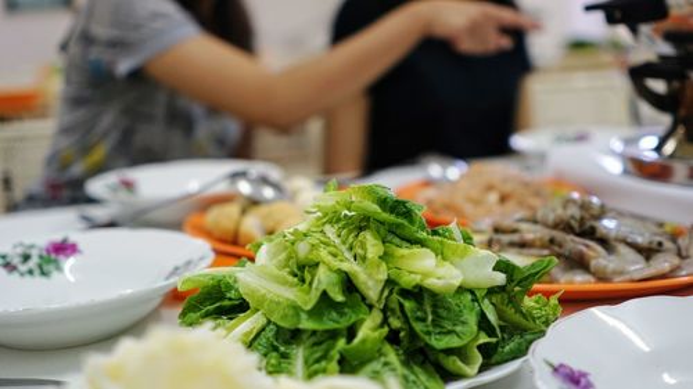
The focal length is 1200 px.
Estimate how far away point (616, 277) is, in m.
0.883
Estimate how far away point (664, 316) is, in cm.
80.2
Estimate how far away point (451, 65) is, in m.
1.805
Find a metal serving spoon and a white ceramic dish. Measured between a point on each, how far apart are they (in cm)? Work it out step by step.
Metal serving spoon: at (234, 179), depth ≈ 114.7 cm
White ceramic dish: at (169, 186), depth ≈ 125.5 cm
Offset across the image ≈ 7.8 cm
Depth offset = 125.5 − 114.7 = 10.8 cm
Total distance = √(offset across the image² + depth offset²) = √(7.8² + 10.8²) = 13.3 cm
